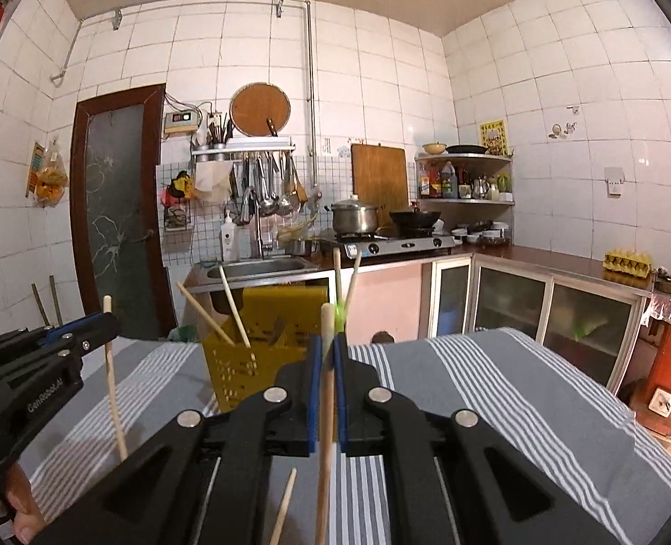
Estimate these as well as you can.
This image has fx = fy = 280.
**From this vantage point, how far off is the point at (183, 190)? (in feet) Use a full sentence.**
From where the picture was taken, the point at (183, 190) is about 3.9ft away.

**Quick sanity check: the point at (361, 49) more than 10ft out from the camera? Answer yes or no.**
No.

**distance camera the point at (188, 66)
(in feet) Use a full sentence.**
The camera sees the point at (188, 66) at a depth of 3.9ft.

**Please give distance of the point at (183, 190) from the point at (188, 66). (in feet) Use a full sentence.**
Between the point at (183, 190) and the point at (188, 66), the distance is 2.9ft.

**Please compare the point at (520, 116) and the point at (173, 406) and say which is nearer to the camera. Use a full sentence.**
Of the point at (173, 406) and the point at (520, 116), the one nearer the lens is the point at (173, 406).

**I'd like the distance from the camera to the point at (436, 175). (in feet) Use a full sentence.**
Judging by eye, the point at (436, 175) is 6.3ft from the camera.

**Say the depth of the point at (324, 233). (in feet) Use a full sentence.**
The range from the camera to the point at (324, 233) is 5.5ft.

